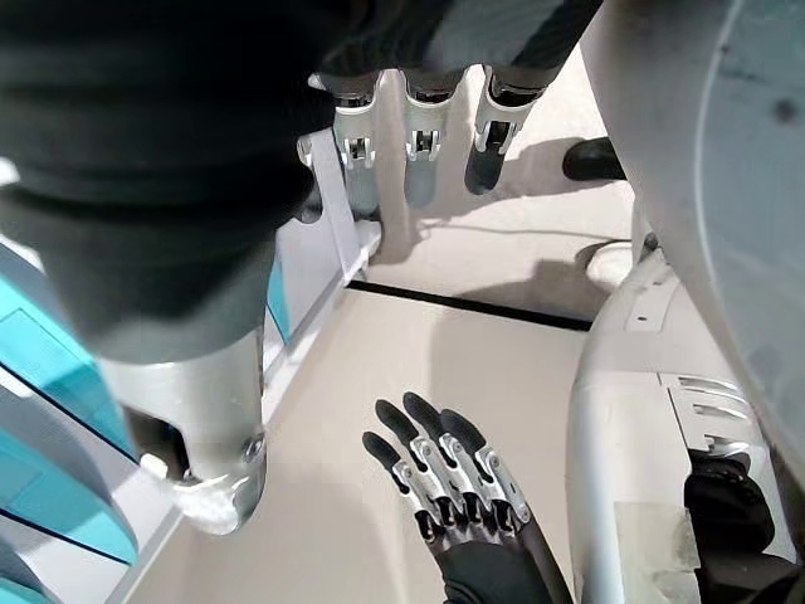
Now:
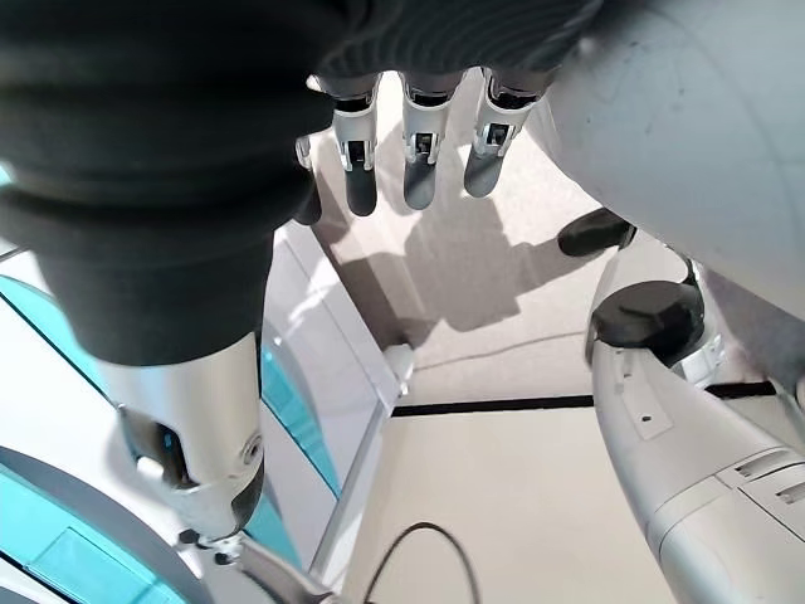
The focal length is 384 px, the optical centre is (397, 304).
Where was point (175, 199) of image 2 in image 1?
on the gripper
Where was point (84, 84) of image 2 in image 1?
on the gripper
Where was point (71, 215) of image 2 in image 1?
on the gripper
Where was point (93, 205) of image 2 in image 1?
on the gripper
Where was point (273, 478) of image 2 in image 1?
hidden
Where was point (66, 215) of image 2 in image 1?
on the gripper
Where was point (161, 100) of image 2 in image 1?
on the gripper
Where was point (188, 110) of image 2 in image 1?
on the gripper
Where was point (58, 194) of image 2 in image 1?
on the gripper
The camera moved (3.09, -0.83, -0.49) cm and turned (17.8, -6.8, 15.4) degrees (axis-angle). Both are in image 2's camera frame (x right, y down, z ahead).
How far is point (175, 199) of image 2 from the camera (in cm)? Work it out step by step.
Same point in image 1: it moves with the camera, so can't triangulate
Estimated depth ≈ 4.7 cm
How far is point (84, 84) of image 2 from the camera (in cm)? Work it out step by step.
Same point in image 1: it moves with the camera, so can't triangulate
Estimated depth ≈ 3.9 cm
